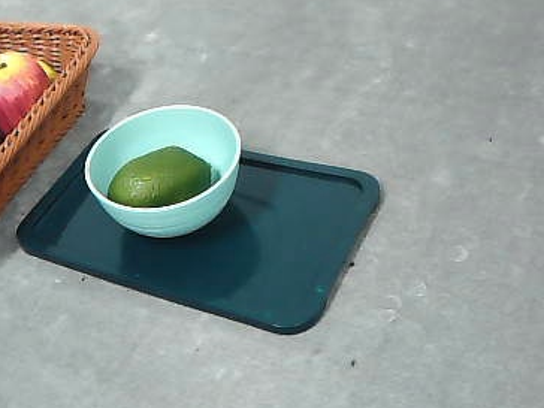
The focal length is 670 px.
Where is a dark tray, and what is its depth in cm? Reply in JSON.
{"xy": [283, 245], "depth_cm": 50.3}
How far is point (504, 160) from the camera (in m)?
0.519
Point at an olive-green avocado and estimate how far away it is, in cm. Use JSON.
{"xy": [160, 177], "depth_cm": 50.5}
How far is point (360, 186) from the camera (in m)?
0.521
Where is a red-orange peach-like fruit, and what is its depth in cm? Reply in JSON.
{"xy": [9, 85], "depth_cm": 57.1}
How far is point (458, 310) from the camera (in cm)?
44.2
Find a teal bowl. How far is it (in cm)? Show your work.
Location: (201, 135)
Edge pixels: (84, 171), (238, 171)
Size in pixels = 238 − 84 = 154 px
True size ≈ 11.6 cm
Depth = focal length × true size ÷ size in pixels = 670 × 11.6 ÷ 154 = 50.5 cm
